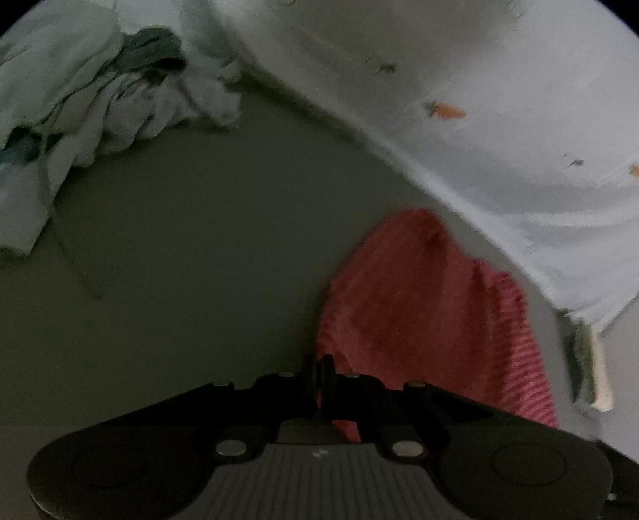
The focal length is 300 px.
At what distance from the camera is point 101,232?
0.191 m

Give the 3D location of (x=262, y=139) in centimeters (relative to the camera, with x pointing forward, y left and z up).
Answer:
(35.1, 7.5, 19.6)

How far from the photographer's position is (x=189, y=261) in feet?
0.735

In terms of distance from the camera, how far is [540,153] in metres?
0.424

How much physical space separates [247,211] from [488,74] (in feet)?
1.500

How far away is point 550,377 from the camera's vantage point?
48.9 centimetres

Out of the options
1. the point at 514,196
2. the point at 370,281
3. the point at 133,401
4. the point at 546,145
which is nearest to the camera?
the point at 133,401

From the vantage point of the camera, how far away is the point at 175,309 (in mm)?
201

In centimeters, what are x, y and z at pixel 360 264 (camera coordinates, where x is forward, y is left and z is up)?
(32.1, -4.3, 2.8)

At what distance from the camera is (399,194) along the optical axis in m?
0.460

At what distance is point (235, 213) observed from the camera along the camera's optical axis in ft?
0.890

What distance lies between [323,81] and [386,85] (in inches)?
4.21

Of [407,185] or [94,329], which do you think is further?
[407,185]

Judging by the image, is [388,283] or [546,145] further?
[546,145]

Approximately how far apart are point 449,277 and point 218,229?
316 mm

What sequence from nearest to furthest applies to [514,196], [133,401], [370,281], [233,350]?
[133,401] → [233,350] → [370,281] → [514,196]

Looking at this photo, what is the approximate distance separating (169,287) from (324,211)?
199 millimetres

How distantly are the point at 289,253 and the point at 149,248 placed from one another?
0.422 ft

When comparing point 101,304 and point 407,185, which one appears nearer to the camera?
point 101,304

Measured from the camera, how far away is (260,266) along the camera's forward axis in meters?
0.257

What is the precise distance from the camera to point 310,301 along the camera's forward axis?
0.874 feet

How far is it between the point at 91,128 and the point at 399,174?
483mm

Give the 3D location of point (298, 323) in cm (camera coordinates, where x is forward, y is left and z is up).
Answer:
(24.9, 1.8, -2.8)
